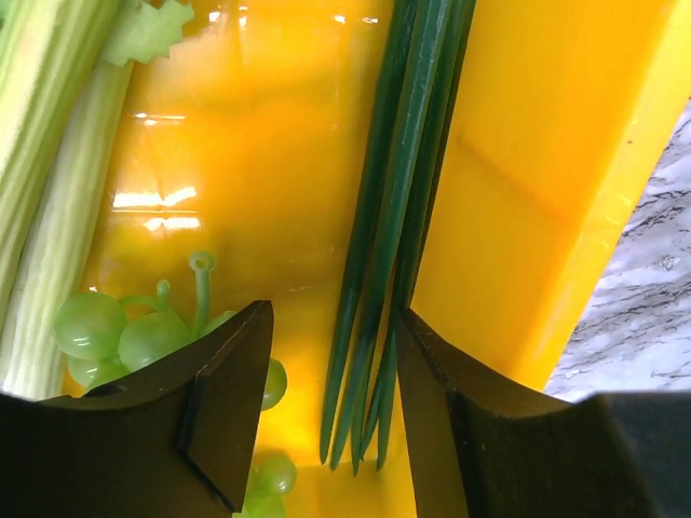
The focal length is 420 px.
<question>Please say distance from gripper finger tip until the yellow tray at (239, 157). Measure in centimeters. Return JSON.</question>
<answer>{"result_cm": 6.2}</answer>
